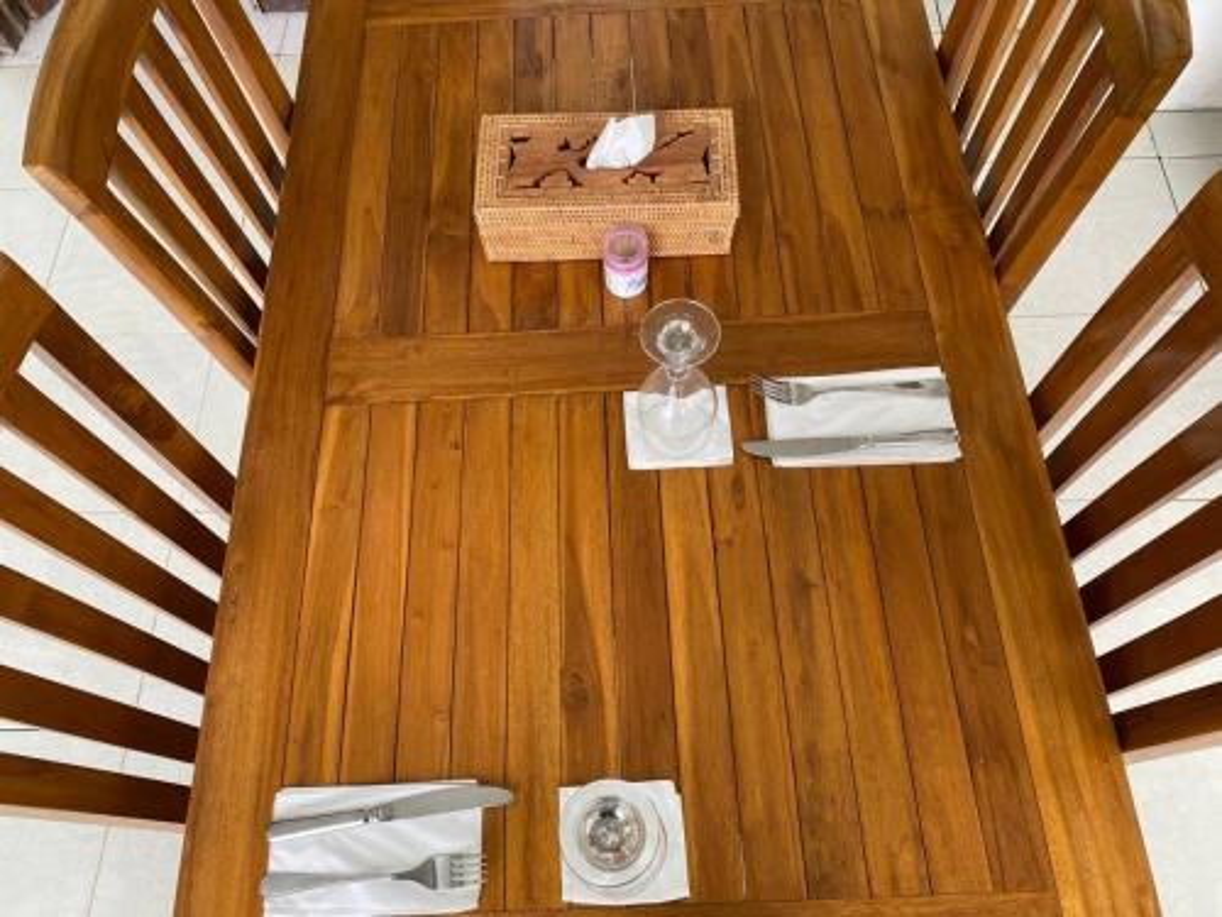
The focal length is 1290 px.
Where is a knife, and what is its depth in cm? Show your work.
Position in the image: (394, 810)
Endpoints: (267, 832), (512, 793)
Apparent size = √((512 - 267)² + (832 - 793)²) = 248 px
True size ≈ 22.4 cm
Depth = focal length · true size / apparent size = 1290 · 22.4 / 248 = 116.5 cm
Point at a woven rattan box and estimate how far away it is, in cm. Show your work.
Position in the image: (595, 201)
Endpoints: (475, 191), (736, 182)
Apparent size = √((736 - 475)² + (191 - 182)²) = 261 px
True size ≈ 27.7 cm
Depth = focal length · true size / apparent size = 1290 · 27.7 / 261 = 136.9 cm
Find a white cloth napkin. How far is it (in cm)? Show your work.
Position in the image: (863, 419)
Endpoints: (768, 421), (954, 419)
Apparent size = √((954 - 768)² + (421 - 419)²) = 186 px
True size ≈ 19.0 cm
Depth = focal length · true size / apparent size = 1290 · 19.0 / 186 = 131.8 cm
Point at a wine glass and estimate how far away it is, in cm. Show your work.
Position in the image: (678, 377)
Endpoints: (675, 456), (680, 299)
Apparent size = √((680 - 675)² + (456 - 299)²) = 157 px
True size ≈ 15.9 cm
Depth = focal length · true size / apparent size = 1290 · 15.9 / 157 = 130.6 cm
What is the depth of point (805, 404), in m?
1.33
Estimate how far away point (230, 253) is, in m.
1.47
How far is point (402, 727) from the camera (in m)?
1.21
